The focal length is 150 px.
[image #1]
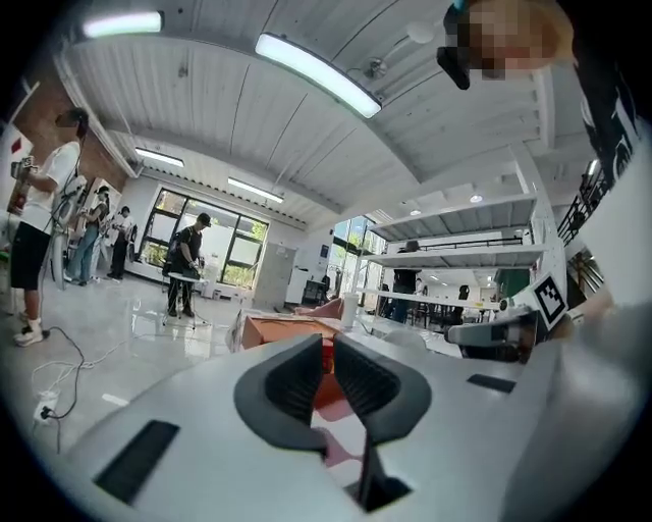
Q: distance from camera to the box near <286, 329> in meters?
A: 0.38
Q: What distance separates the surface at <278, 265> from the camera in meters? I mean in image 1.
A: 4.36
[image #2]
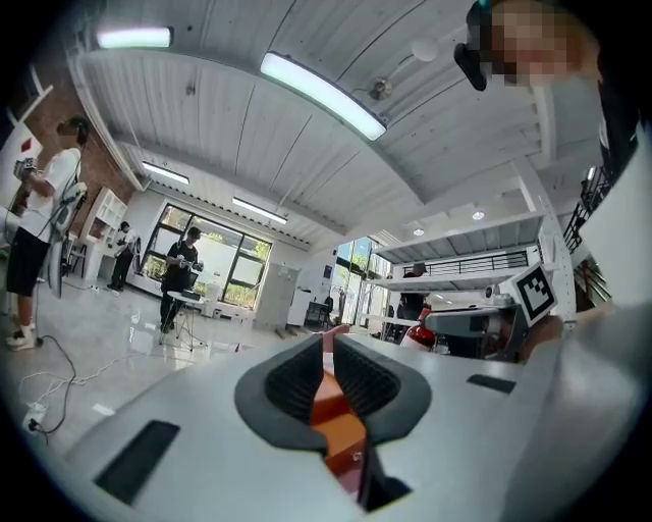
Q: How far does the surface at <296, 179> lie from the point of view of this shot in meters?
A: 2.43
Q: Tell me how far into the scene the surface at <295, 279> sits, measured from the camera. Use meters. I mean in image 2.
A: 4.52
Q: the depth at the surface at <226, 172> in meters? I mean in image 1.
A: 2.86
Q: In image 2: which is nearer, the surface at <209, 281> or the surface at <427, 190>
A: surface at <427, 190>
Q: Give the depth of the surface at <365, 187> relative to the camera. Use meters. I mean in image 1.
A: 2.77
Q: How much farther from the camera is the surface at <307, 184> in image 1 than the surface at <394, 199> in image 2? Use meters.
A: 0.62
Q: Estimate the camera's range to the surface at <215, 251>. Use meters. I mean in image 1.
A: 3.97
